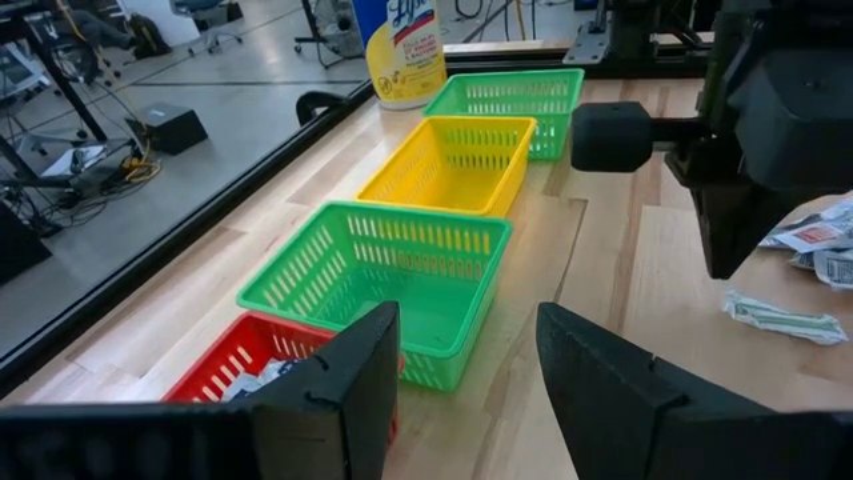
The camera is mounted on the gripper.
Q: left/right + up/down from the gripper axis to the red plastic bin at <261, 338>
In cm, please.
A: Move the gripper 11.3 cm to the left and 8.8 cm down.
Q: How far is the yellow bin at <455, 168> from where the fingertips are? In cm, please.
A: About 35.2 cm.
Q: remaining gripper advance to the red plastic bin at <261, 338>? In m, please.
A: That'd be 0.130 m.
